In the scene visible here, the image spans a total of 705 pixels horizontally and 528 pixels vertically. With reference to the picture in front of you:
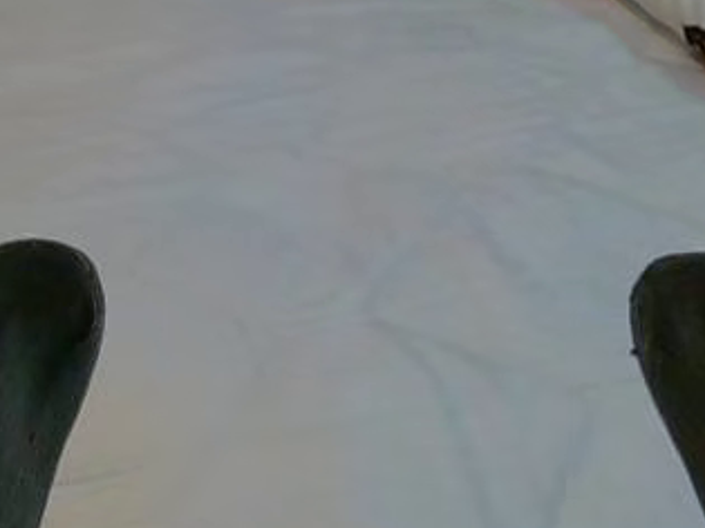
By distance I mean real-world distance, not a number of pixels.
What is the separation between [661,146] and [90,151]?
28.8 cm

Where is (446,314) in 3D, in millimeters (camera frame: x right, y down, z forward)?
(37, 20, 373)

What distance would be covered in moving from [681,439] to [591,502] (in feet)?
0.743

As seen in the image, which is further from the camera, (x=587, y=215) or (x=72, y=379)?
(x=587, y=215)

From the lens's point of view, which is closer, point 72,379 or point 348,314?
point 72,379

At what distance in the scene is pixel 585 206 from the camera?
40.9cm

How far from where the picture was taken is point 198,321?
38.2 cm

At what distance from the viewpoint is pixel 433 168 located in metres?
0.440

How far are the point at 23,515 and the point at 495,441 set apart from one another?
0.260 m

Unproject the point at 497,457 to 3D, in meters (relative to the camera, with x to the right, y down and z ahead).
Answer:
(0.050, 0.067, 0.325)

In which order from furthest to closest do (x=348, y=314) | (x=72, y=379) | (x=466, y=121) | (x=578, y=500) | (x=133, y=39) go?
1. (x=133, y=39)
2. (x=466, y=121)
3. (x=348, y=314)
4. (x=578, y=500)
5. (x=72, y=379)

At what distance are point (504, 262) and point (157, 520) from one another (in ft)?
0.574

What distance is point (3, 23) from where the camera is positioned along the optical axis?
23.32 inches

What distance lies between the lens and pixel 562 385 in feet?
1.127

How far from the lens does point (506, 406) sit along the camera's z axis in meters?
0.339

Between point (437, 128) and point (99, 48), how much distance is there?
23.4cm

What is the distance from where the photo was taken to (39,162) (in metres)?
0.473

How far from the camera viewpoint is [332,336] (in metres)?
0.370

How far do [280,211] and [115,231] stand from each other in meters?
0.080

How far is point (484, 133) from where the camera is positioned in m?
0.456

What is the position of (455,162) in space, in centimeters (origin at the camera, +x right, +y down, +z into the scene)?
(4.9, -4.9, 44.1)

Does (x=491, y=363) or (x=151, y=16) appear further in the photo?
(x=151, y=16)

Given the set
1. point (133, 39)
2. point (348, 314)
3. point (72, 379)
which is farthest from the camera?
point (133, 39)
